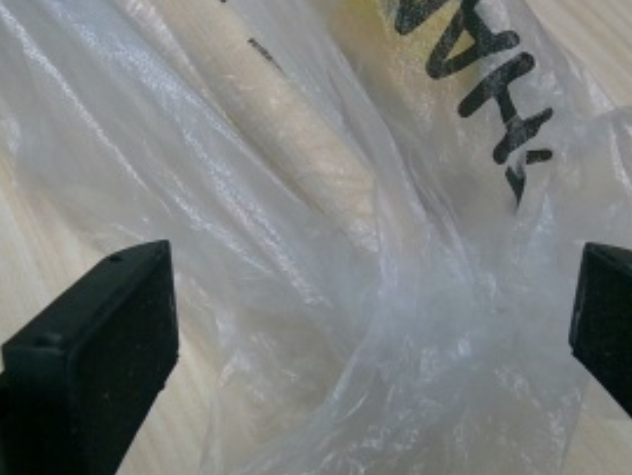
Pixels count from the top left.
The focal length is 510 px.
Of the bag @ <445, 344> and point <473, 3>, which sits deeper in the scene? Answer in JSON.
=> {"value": "bag @ <445, 344>"}
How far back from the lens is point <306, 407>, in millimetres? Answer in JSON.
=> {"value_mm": 182}
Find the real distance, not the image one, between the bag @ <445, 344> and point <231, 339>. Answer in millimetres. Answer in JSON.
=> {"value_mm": 78}
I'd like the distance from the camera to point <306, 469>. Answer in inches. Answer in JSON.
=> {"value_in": 6.9}
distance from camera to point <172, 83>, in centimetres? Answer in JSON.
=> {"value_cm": 21.9}
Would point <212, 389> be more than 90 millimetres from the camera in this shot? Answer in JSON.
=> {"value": true}
